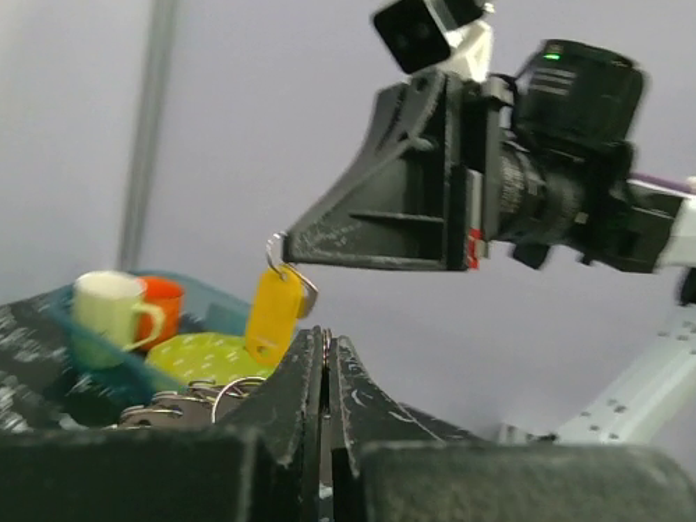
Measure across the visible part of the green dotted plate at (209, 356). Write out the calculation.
Physical size ≈ 14.8 cm
Edge pixels: (148, 354), (255, 362)
Size in the image = √((255 − 148)² + (362 − 354)²) = 107 px
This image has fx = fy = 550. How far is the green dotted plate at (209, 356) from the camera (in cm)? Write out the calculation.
Distance = focal length × physical size / size in the image = 550 × 14.8 / 107 = 76.1 cm
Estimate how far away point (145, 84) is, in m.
0.92
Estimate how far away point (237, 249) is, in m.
0.96
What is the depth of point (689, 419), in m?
0.77
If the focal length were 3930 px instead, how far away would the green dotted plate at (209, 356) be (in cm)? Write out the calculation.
Distance = focal length × physical size / size in the image = 3930 × 14.8 / 107 = 543.6 cm
